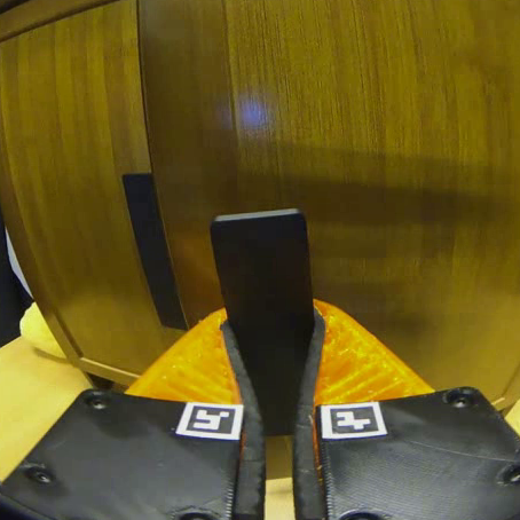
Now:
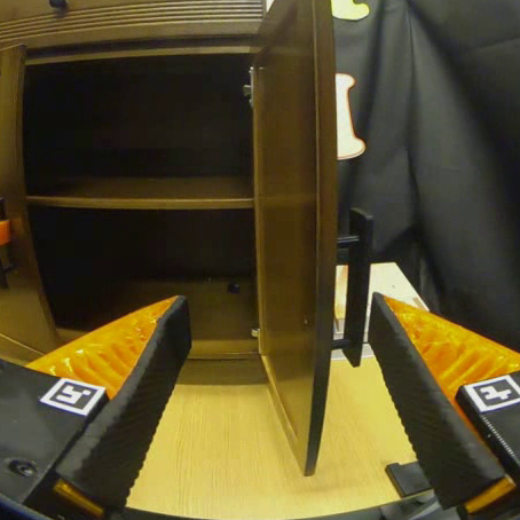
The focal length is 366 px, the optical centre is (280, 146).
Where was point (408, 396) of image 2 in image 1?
on the gripper
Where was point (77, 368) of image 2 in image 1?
on the gripper
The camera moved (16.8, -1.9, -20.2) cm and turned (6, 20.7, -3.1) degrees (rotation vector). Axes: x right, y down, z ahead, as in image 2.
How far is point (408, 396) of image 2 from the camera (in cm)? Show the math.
In image 1: it moves with the camera, so can't triangulate
Depth ≈ 8.1 cm
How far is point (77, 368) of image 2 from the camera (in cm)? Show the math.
In image 1: it moves with the camera, so can't triangulate
Depth ≈ 7.9 cm
